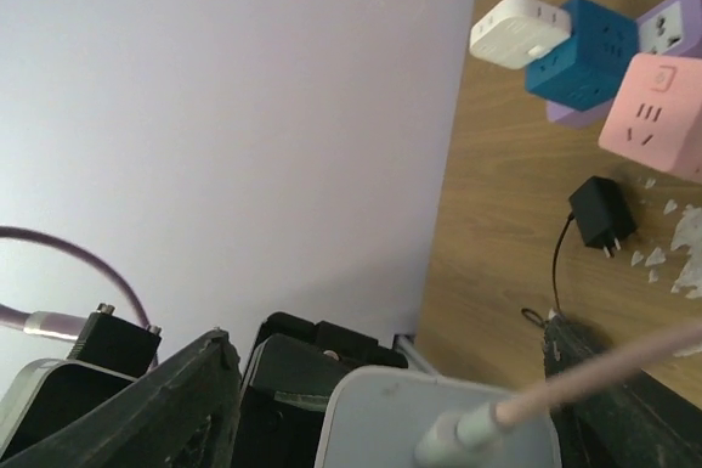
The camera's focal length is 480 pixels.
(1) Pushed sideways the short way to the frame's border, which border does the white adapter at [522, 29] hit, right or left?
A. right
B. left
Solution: A. right
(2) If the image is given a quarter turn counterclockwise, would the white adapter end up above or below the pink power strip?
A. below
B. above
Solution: A. below
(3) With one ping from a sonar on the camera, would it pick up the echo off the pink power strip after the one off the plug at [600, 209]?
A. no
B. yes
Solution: A. no
